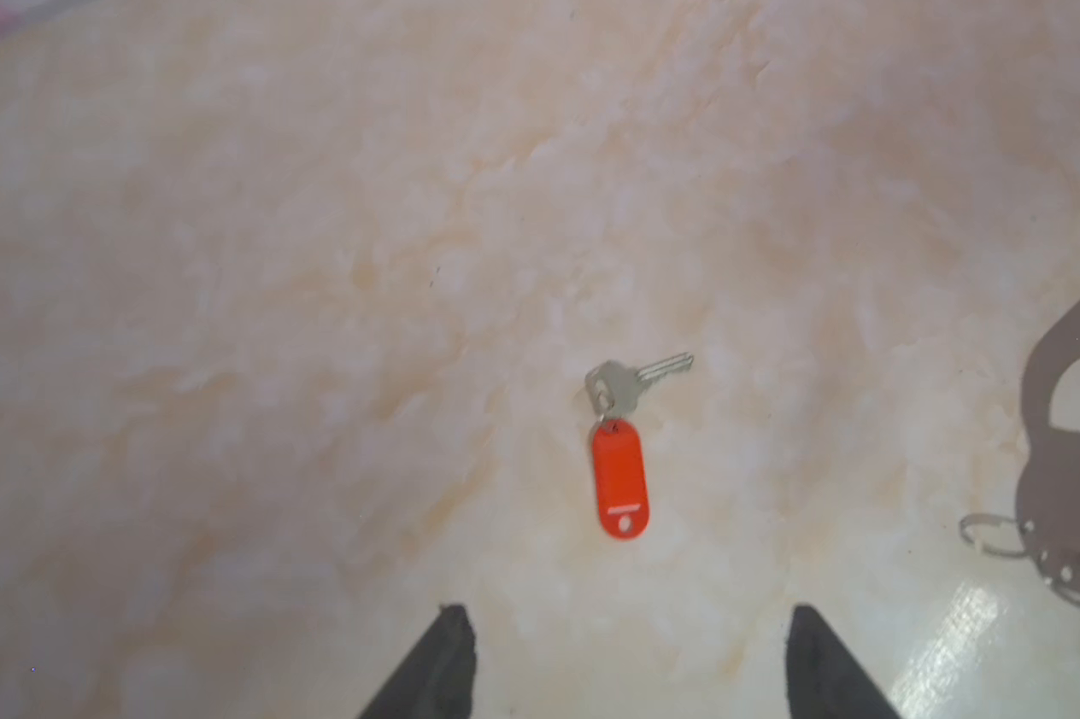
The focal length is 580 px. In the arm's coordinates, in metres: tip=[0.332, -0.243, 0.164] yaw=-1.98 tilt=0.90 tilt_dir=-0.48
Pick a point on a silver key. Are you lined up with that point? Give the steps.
Silver key: at (615, 387)
Where the gripper would land if it went straight down: (583, 612)
Error right in the picture ≈ 0.012 m
Error up in the picture ≈ 0.089 m
Picture right, in the arm's axes = (cos(yaw), sin(yaw)) = (cos(-1.98), sin(-1.98)) = (-0.398, -0.917)
Picture up, in the arm's axes = (-sin(yaw), cos(yaw)) = (0.917, -0.398)
Move = error right × picture right + error up × picture up = 0.012 × (-0.398, -0.917) + 0.089 × (0.917, -0.398) = (0.077, -0.046) m
New position = tip + move = (0.332, -0.243) + (0.077, -0.046) = (0.409, -0.289) m
Length of the move = √(0.077² + (-0.046)²) = 0.090 m
Lined up (within 0.02 m)? 0.090 ≥ 0.02, so no
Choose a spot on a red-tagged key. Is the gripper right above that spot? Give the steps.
Red-tagged key: at (615, 444)
Where the gripper would land if it went straight down: (583, 612)
Error right in the picture ≈ 0.012 m
Error up in the picture ≈ 0.064 m
Picture right, in the arm's axes = (cos(yaw), sin(yaw)) = (cos(-1.98), sin(-1.98)) = (-0.398, -0.917)
Picture up, in the arm's axes = (-sin(yaw), cos(yaw)) = (0.917, -0.398)
Move = error right × picture right + error up × picture up = 0.012 × (-0.398, -0.917) + 0.064 × (0.917, -0.398) = (0.054, -0.036) m
New position = tip + move = (0.332, -0.243) + (0.054, -0.036) = (0.386, -0.279) m
Length of the move = √(0.054² + (-0.036)²) = 0.065 m
Lined up (within 0.02 m)? 0.065 ≥ 0.02, so no
